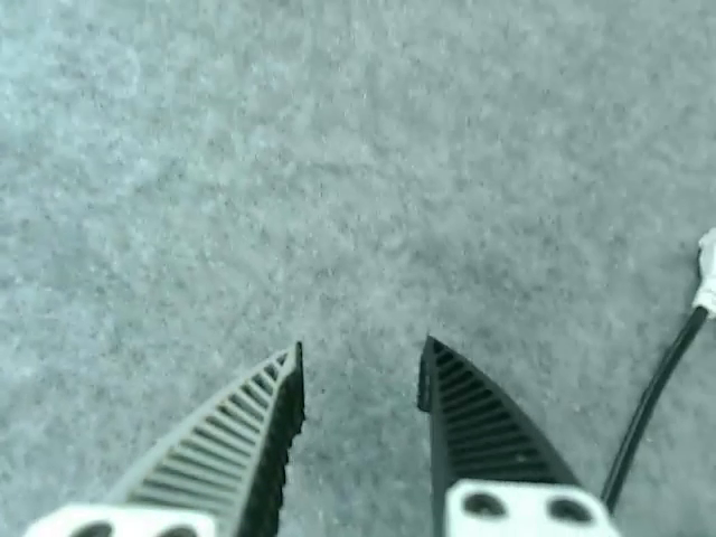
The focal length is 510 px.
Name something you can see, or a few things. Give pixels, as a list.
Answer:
- black cord (653, 398)

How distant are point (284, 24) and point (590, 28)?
10.6cm

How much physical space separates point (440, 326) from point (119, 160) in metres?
0.108

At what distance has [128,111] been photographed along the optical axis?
0.499 ft

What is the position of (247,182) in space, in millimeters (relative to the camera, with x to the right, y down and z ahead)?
(-30, -25, 155)

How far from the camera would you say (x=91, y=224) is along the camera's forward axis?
14.6cm

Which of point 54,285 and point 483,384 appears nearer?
point 483,384

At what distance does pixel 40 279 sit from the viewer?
143 millimetres

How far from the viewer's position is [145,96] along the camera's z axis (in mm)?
154

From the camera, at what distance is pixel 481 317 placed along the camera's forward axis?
16.1 centimetres

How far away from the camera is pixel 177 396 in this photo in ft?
0.475

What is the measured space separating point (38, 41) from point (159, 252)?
0.071m

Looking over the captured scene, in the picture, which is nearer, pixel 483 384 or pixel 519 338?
pixel 483 384

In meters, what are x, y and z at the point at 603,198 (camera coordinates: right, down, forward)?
(0.086, -0.022, 0.171)

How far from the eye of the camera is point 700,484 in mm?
165

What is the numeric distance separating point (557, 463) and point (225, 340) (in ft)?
0.318

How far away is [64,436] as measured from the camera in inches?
5.51

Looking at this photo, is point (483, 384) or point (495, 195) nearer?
point (483, 384)
